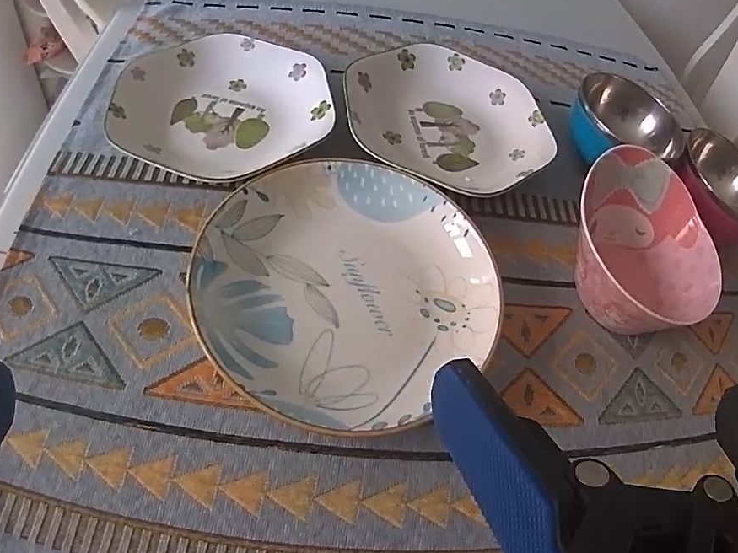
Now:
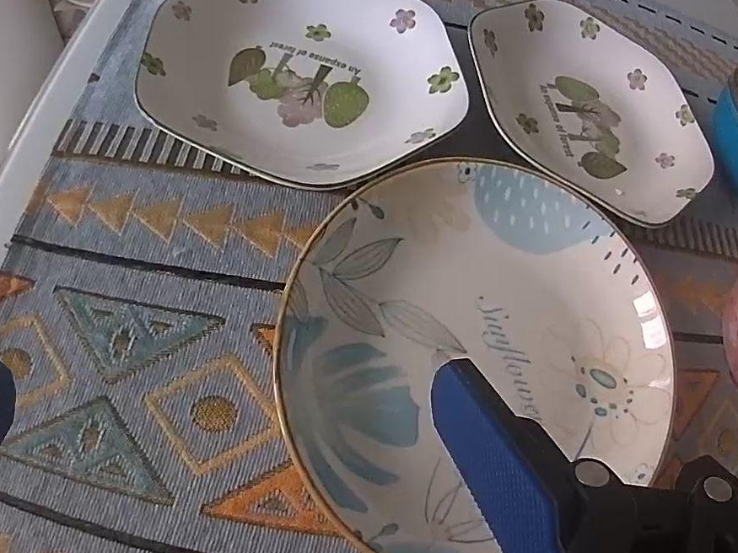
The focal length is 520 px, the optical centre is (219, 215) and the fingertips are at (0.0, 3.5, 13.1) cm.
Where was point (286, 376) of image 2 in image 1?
[195, 298]
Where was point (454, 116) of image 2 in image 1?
[322, 133]
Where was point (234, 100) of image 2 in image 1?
[173, 134]
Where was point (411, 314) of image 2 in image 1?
[289, 262]
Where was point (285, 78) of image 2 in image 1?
[210, 118]
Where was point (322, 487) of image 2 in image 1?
[228, 372]
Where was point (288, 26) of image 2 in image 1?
[216, 82]
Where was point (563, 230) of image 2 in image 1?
[408, 205]
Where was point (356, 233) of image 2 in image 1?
[247, 210]
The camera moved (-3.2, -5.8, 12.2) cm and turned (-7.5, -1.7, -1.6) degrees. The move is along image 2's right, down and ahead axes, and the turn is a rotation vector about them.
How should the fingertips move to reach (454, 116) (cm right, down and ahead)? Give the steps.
Match in image 1: (322, 133)
Lens distortion: too large to triangulate
Depth ≈ 25.3 cm
Right of the camera ≈ 12.5 cm
Down from the camera ≈ -5.3 cm
Offset = (right, down, depth) - fingertips = (12.5, -5.3, 25.3) - (0.0, 3.5, 13.1) = (12.5, -8.8, 12.2) cm
Between the fingers? no
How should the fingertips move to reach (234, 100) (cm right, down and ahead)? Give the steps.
Match in image 1: (173, 134)
Lens distortion: small
Without the rotation = (173, 134) rotated by (7.5, 1.7, 1.6) degrees = (191, 62)
Shift in x = 191 - 234 = -43 px
Pixels from centre = 191 - 219 = -28 px
Depth = (focal length * move right - pixels from centre * move ahead) / shift = (520 * (-3.2) - (-28) * 12.2) / (-43) = (-1664 - (-341.6)) / (-43) = -1322.4 / (-43) = 30.8 cm
Right of the camera = (x - centre x) * depth / focal length = (234 - 219) * 30.8 / 520 = 0.9 cm
Down from the camera = (y - centre y) * depth / focal length = (100 - 215) * 30.8 / 520 = -6.8 cm
Offset = (right, down, depth) - fingertips = (0.9, -6.8, 30.8) - (0.0, 3.5, 13.1) = (0.9, -10.3, 17.7) cm
Between the fingers? no
